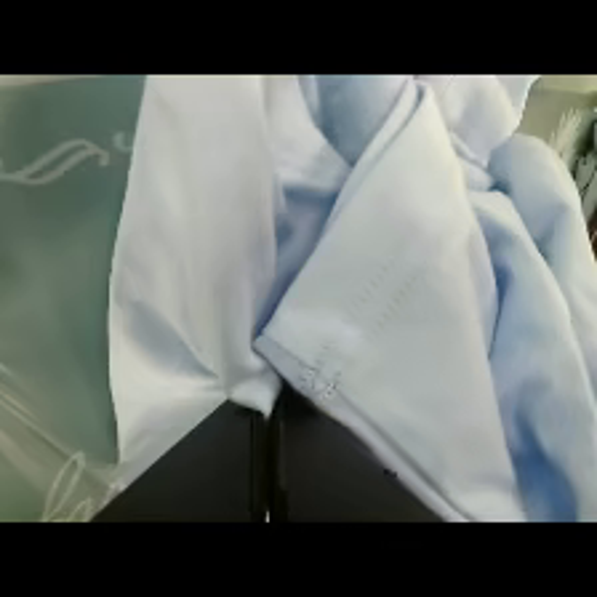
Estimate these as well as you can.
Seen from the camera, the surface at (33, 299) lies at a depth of 6.7 in.
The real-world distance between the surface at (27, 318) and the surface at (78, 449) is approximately 2.1 in.
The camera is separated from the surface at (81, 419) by 7.9 in.
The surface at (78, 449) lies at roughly 8.1 in from the camera.
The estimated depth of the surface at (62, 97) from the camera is 6.2 in.
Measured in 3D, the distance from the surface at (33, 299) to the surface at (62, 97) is 2.1 in.
